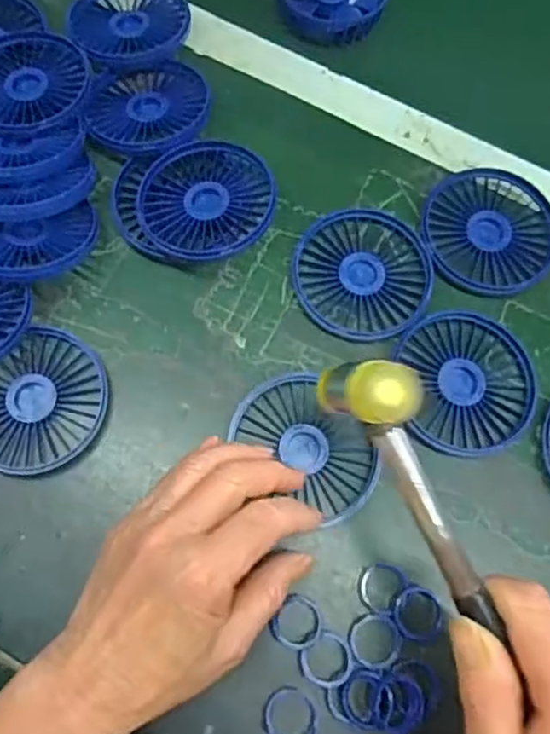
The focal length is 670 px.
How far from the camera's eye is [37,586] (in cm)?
37.5

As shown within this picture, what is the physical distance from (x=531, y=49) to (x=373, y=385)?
0.800 meters

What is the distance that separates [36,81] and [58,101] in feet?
0.082

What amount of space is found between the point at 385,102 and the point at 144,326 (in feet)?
0.788

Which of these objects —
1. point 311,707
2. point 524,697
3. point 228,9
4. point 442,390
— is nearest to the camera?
point 524,697

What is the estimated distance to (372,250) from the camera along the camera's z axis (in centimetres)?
44.0

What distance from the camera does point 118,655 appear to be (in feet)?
0.998

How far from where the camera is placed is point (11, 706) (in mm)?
304

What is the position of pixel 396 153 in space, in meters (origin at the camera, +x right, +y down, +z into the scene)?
(0.085, -0.150, 0.466)

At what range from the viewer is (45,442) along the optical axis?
391mm

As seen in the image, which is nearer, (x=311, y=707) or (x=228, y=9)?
(x=311, y=707)

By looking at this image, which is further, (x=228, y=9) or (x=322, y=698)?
(x=228, y=9)

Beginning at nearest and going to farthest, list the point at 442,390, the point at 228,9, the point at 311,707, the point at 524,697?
1. the point at 524,697
2. the point at 311,707
3. the point at 442,390
4. the point at 228,9

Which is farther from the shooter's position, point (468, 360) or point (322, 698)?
point (468, 360)

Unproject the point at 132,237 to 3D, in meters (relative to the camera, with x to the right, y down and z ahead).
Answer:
(-0.091, -0.083, 0.421)

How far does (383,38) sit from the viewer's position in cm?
91.2

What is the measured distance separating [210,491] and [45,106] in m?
0.285

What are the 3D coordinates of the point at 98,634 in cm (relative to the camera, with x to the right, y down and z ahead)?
(-8.0, 12.1, 31.0)

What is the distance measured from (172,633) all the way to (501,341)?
0.260m

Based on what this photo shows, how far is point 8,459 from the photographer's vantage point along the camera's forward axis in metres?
0.387

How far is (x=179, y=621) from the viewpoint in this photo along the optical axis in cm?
30.0

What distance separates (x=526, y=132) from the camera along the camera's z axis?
36.50 inches

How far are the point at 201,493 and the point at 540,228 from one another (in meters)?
0.287
